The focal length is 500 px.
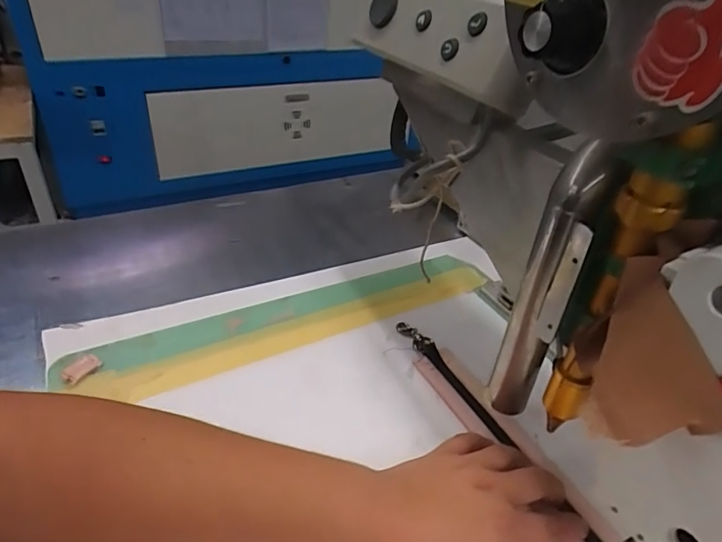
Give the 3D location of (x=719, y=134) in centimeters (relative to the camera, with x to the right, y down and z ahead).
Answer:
(16.1, -6.1, 22.6)

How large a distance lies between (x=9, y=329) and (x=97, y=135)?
124.9 cm

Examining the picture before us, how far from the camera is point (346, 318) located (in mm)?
540

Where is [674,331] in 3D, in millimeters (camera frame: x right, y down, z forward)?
(143, 28, 228)

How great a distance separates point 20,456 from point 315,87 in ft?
5.383

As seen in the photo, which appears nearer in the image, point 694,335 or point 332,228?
point 694,335

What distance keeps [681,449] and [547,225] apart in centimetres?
13.7

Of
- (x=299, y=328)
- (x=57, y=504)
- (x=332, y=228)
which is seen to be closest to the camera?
(x=57, y=504)

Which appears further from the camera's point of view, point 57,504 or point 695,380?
point 57,504

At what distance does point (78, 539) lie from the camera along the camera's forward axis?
282mm

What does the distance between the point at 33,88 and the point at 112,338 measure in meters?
1.373

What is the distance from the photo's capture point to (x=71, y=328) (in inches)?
19.61

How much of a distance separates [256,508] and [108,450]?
0.092m

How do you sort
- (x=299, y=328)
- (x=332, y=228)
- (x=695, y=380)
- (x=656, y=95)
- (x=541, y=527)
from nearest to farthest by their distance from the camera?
(x=656, y=95) < (x=695, y=380) < (x=541, y=527) < (x=299, y=328) < (x=332, y=228)

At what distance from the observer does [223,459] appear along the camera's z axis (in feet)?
1.017

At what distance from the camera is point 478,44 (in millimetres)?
338

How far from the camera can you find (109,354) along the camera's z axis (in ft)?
1.580

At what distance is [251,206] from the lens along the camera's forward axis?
2.420 feet

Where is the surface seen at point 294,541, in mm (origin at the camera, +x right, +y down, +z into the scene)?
(-41, 166, 308)

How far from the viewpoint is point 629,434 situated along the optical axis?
233 millimetres

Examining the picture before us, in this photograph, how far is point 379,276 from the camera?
61.9 centimetres

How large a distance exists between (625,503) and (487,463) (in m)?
0.092

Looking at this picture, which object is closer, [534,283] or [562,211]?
[562,211]
